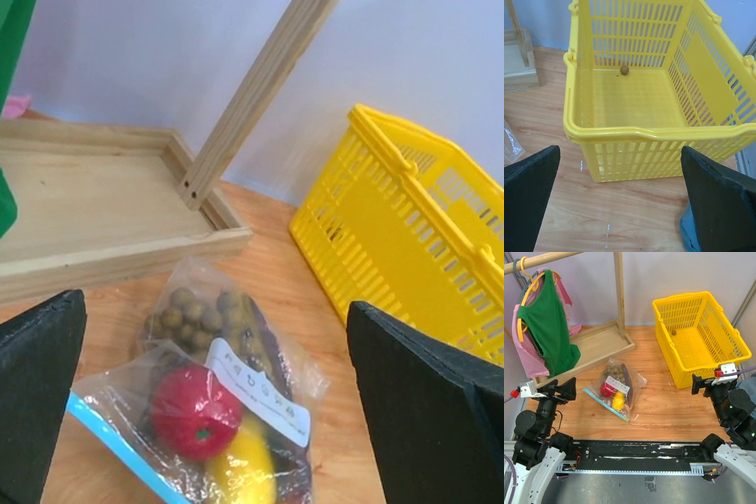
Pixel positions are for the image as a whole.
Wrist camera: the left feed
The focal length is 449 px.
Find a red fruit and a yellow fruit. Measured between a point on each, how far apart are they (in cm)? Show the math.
Red fruit: pixel (196, 413), depth: about 35.9 cm
Yellow fruit: pixel (242, 481), depth: about 37.1 cm
Gap in the image plane: about 7.3 cm
Depth gap = 37.1 - 35.9 = 1.2 cm
Straight-line distance = sqrt(gap in the image plane^2 + depth gap^2) = sqrt(7.3^2 + 1.2^2) = 7.4 cm
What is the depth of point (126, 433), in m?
0.348
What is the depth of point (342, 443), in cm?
53.8
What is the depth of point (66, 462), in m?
0.376
